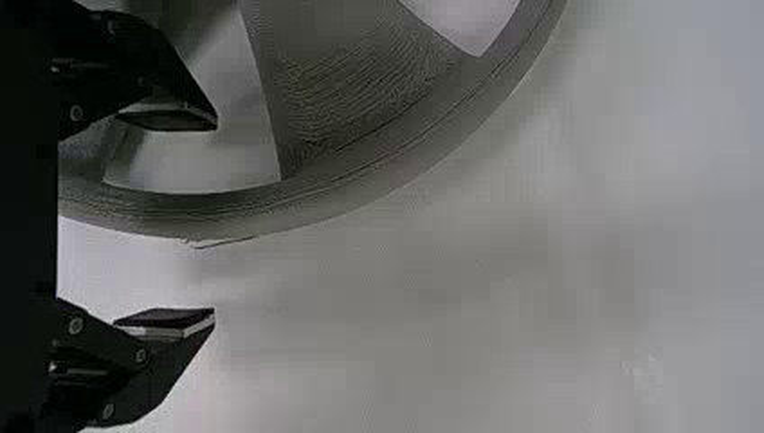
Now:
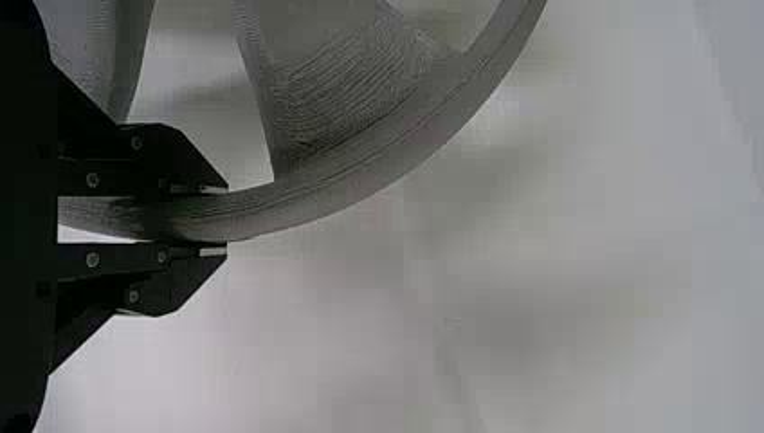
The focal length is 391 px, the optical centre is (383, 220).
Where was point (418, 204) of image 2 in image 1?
[589, 177]
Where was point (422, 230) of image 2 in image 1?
[595, 217]
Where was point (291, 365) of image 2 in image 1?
[403, 418]
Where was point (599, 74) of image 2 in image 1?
out of view
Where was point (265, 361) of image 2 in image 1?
[367, 411]
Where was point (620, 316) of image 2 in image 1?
out of view
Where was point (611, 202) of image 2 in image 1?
out of view
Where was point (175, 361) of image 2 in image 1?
[245, 408]
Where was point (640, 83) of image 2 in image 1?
out of view
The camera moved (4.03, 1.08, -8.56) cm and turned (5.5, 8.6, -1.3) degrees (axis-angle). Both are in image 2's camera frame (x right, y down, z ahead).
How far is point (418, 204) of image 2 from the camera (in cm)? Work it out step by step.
Match in image 1: (589, 177)
Lens distortion: small
Without the rotation = (589, 177) rotated by (-5.5, -8.6, 1.3) degrees = (519, 220)
Parallax in x = 519 - 418 = 101 px
Pixels from centre = 519 - 383 = 136 px
Depth = (focal length * move right - pixels from centre * move ahead) / parallax = (391 * 4.03 - 136 * (-8.56)) / 101 = (1575.73 - (-1164.16)) / 101 = 2739.89 / 101 = 27.1 cm
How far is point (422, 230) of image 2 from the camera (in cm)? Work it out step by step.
Match in image 1: (595, 217)
Lens distortion: small
Without the rotation = (595, 217) rotated by (-5.5, -8.6, 1.3) degrees = (525, 258)
Parallax in x = 525 - 422 = 103 px
Pixels from centre = 525 - 383 = 142 px
Depth = (focal length * move right - pixels from centre * move ahead) / parallax = (391 * 4.03 - 142 * (-8.56)) / 103 = (1575.73 - (-1215.52)) / 103 = 2791.25 / 103 = 27.1 cm
